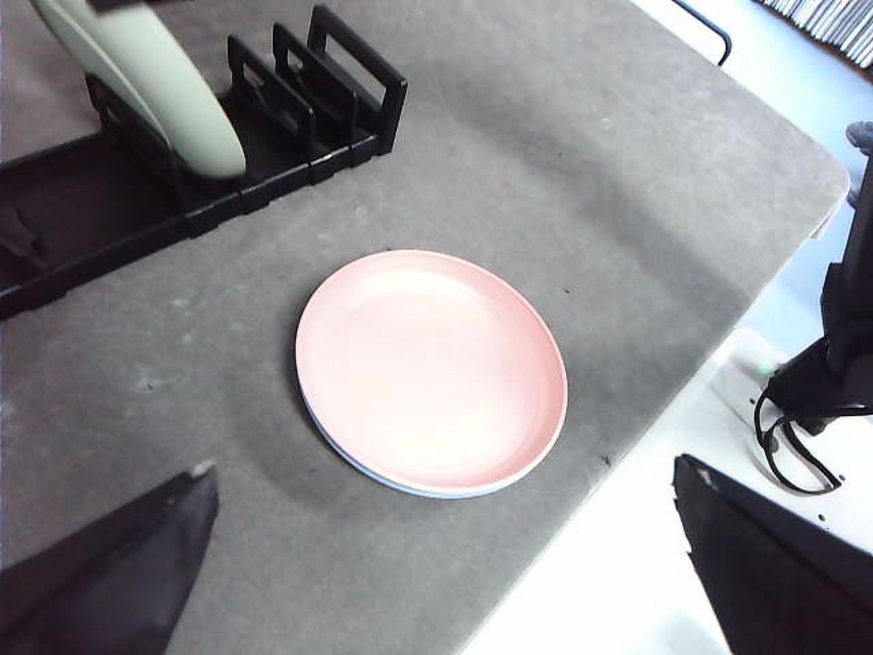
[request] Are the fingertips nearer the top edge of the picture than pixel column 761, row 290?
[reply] No.
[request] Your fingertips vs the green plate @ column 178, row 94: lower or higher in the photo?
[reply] The fingertips are lower in the photo.
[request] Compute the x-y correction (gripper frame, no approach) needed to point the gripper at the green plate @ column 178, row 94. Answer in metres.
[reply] You'd move 0.153 metres left and 0.071 metres up.
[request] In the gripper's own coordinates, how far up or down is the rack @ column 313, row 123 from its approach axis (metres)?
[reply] The gripper should go 0.051 metres up.
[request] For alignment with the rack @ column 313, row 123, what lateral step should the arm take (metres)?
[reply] 0.107 metres left or so.
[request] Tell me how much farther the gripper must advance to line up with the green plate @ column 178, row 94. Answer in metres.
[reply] 0.271 metres.
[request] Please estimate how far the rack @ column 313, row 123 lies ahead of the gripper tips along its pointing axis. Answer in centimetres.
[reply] 41.0 centimetres forward.
